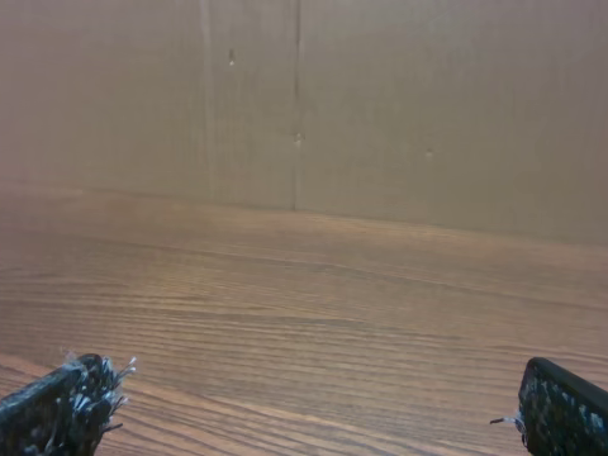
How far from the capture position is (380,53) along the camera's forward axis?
543 millimetres

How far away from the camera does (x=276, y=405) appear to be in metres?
0.32

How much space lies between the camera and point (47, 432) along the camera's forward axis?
2.94 inches

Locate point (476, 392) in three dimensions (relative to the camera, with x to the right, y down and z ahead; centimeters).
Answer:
(14.0, 13.3, 32.6)

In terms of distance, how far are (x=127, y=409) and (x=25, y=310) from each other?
0.19 metres

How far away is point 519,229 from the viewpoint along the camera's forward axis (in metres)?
0.58

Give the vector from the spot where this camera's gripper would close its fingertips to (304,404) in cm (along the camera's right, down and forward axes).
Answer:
(-0.3, 10.1, 22.1)

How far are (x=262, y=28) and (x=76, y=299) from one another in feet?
1.37

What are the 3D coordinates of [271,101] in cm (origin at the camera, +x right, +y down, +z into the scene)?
(-4.7, -18.5, 60.5)

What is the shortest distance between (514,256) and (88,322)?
50.6cm

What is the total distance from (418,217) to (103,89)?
537 millimetres

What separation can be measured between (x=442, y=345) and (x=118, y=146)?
0.60 meters

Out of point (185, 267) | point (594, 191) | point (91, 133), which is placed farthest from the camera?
point (91, 133)

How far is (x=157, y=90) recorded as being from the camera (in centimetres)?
64.4

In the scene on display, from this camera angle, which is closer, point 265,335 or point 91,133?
point 265,335

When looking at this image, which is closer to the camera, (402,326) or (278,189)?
(402,326)

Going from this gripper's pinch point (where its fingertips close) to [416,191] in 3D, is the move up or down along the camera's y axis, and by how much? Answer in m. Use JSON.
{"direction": "up", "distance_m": 0.088}

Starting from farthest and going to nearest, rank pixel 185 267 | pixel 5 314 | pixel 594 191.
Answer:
pixel 594 191 → pixel 185 267 → pixel 5 314

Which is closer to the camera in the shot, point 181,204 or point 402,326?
point 402,326

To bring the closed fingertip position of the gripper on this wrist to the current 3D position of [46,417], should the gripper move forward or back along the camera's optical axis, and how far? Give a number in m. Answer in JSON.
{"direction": "back", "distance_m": 0.021}

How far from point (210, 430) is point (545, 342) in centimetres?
30.8

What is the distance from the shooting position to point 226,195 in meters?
0.68

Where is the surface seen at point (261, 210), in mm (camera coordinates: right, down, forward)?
(-67, -28, 662)

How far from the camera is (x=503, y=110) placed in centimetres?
53.0

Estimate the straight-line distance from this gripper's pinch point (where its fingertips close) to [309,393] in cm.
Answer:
25.0

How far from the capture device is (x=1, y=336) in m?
0.39

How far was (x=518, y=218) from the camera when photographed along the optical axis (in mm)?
577
